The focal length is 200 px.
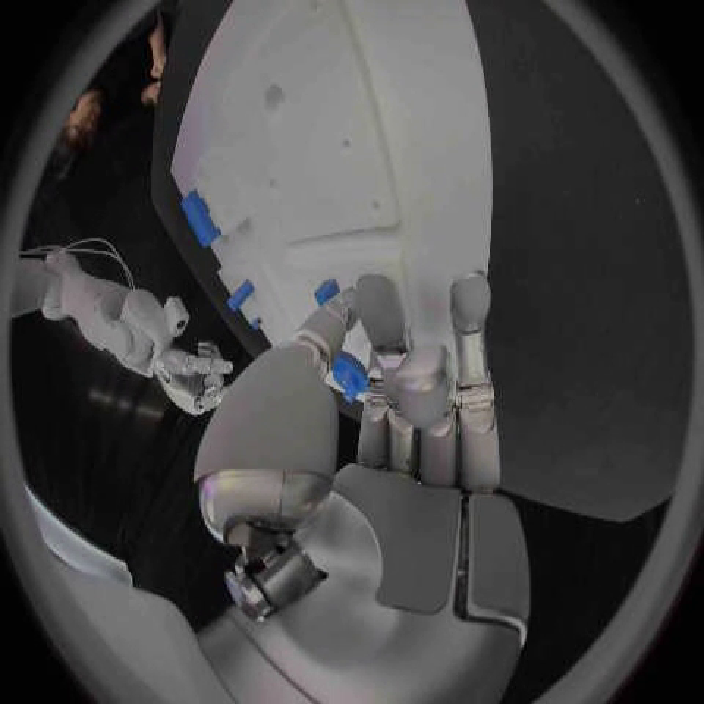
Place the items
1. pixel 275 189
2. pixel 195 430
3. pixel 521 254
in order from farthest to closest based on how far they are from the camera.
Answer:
pixel 195 430, pixel 275 189, pixel 521 254

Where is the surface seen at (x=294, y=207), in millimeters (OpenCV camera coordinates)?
(-48, -89, 132)

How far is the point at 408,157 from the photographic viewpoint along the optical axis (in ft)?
0.280

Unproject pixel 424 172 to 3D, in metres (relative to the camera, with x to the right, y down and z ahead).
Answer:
(0.036, -0.078, 0.087)

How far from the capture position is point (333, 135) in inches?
3.43

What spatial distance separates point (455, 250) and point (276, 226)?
0.147m

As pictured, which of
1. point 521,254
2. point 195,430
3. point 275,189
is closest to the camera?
point 521,254

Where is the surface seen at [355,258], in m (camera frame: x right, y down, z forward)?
(-0.001, -0.055, 0.140)

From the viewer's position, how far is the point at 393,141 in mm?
83

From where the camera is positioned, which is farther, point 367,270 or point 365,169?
point 367,270

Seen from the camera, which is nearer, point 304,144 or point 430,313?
point 304,144

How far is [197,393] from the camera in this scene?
28.3cm

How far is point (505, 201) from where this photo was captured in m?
0.076

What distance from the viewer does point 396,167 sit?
92 mm

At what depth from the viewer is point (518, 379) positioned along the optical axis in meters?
0.135

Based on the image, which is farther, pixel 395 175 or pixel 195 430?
pixel 195 430

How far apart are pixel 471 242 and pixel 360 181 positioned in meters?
0.071

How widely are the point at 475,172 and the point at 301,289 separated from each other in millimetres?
173

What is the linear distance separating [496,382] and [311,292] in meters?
0.188

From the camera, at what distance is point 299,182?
11.6cm

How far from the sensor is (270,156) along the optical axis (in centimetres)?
10.9

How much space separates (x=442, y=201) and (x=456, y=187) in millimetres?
11

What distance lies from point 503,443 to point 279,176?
1.045 feet
